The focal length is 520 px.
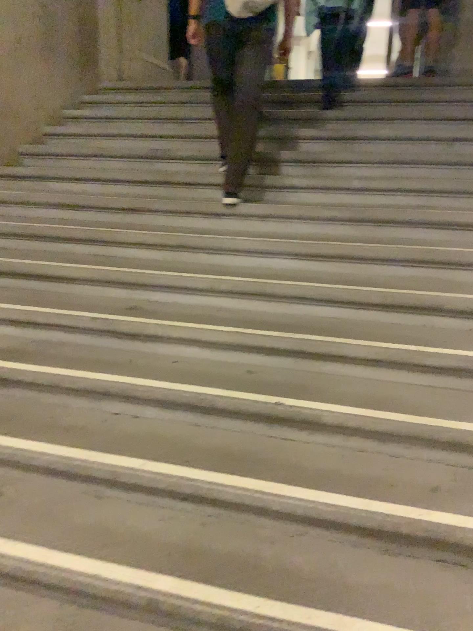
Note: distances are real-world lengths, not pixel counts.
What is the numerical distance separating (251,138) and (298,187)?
423 millimetres

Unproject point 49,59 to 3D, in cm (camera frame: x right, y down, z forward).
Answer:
(-151, -202, 423)

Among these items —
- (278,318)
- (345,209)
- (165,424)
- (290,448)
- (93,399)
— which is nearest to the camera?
(290,448)

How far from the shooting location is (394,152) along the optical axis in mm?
3484

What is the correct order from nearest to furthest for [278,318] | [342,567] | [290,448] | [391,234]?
[342,567] → [290,448] → [278,318] → [391,234]

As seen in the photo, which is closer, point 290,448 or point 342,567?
point 342,567

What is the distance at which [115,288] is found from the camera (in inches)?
109

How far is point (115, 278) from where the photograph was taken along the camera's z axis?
2.82m

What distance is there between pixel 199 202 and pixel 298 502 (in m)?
2.12

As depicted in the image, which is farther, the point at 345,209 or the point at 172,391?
the point at 345,209

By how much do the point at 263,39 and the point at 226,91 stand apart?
35 centimetres

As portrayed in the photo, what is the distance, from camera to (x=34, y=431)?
6.61 feet

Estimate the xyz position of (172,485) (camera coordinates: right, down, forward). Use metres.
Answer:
(-0.22, 0.60, 1.78)

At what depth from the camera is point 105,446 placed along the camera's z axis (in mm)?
1938

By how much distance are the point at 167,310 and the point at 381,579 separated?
1.50m

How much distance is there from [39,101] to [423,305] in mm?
3409

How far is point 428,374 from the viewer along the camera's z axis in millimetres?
2076

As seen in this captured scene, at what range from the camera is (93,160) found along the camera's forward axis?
3939 millimetres

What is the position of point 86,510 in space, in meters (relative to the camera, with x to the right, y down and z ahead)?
(-0.51, 0.69, 1.78)

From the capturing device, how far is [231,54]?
9.39 ft

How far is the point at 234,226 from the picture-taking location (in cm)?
298

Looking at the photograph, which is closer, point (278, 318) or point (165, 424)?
point (165, 424)

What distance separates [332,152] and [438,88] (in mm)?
1513
